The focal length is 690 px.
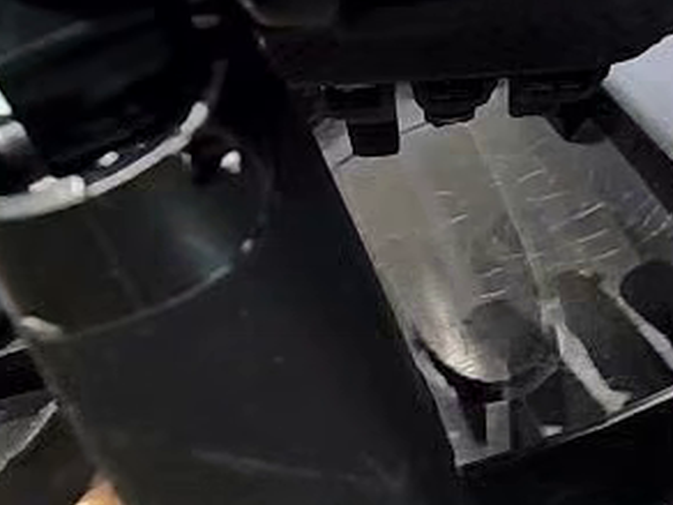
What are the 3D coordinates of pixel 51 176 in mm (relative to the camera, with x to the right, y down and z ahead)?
(-23, -6, 58)

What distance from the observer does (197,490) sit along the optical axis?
64 mm

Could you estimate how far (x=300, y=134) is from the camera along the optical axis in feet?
0.203

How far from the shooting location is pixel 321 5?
60 mm

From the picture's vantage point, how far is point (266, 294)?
2.27 inches

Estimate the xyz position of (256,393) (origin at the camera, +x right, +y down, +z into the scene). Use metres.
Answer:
(-0.007, 0.012, 0.060)

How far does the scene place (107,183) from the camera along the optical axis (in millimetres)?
53

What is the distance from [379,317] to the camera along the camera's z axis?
0.067 m

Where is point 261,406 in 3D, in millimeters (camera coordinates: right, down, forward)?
(-7, 13, 60)

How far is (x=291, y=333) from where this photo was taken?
0.059m

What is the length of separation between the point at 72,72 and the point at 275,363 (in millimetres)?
28

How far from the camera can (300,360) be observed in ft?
0.197

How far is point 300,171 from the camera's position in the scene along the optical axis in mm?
60
